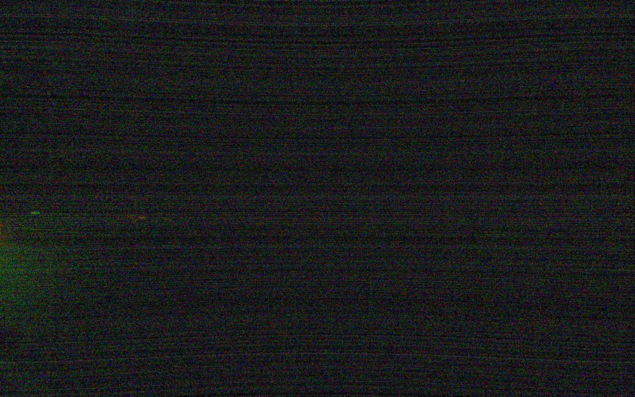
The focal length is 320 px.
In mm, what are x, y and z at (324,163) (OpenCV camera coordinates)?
(372, -2370, 19491)

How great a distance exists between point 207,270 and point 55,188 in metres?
40.4

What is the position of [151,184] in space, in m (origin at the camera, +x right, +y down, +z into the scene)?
(-13.23, -1.51, 25.89)

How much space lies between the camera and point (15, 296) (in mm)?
5435

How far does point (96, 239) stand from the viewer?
1459 cm

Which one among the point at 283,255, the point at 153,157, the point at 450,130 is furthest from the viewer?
the point at 153,157

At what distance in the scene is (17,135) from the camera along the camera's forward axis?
141 feet

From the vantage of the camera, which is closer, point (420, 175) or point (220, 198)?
point (420, 175)

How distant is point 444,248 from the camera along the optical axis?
11.3 meters

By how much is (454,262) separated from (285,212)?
12461mm

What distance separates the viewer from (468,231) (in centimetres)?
1137

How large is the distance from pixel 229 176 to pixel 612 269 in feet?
67.6

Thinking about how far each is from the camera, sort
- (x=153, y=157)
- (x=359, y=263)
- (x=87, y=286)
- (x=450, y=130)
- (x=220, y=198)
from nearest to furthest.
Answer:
(x=87, y=286) < (x=359, y=263) < (x=450, y=130) < (x=220, y=198) < (x=153, y=157)

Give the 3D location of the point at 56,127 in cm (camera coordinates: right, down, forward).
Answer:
(-3643, -1025, 4519)

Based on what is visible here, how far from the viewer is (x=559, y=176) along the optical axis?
42.5 feet

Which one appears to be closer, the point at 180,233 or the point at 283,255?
the point at 283,255

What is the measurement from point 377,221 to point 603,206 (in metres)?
8.67

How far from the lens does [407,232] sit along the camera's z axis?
1266 centimetres

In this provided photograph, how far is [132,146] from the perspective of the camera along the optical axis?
34.1 m

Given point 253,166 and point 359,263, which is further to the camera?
point 253,166

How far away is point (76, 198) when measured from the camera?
108ft

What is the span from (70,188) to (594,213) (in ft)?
143

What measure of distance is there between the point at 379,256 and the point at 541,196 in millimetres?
8149
